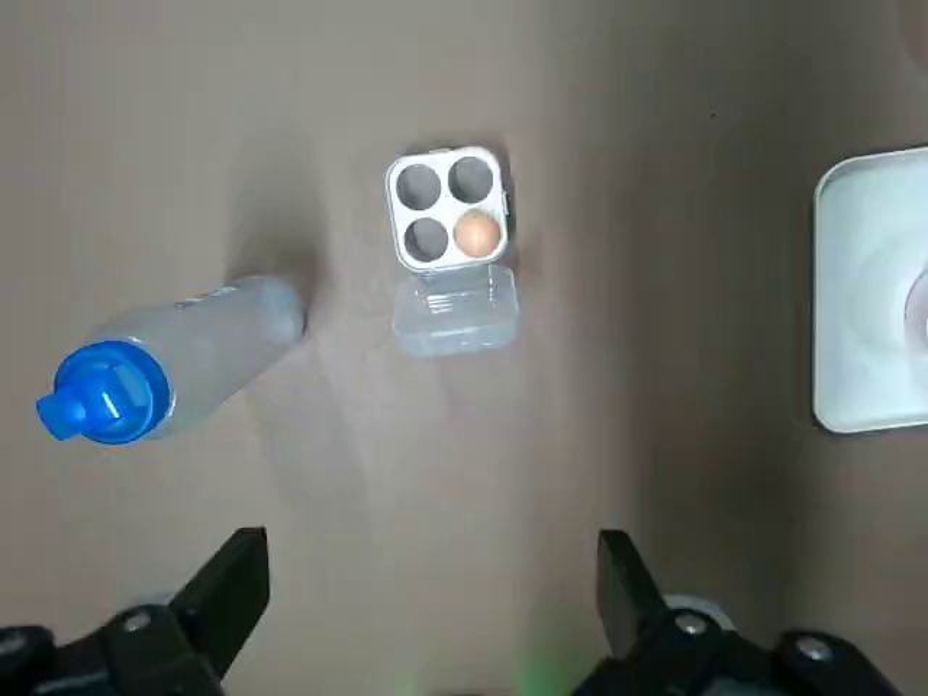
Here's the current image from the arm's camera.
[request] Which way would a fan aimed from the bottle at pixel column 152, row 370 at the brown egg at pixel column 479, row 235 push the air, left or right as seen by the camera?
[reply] right
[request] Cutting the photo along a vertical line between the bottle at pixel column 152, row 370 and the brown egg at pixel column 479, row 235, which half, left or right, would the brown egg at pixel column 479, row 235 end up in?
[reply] right
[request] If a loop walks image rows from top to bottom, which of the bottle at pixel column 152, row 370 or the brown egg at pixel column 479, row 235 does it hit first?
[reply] the brown egg
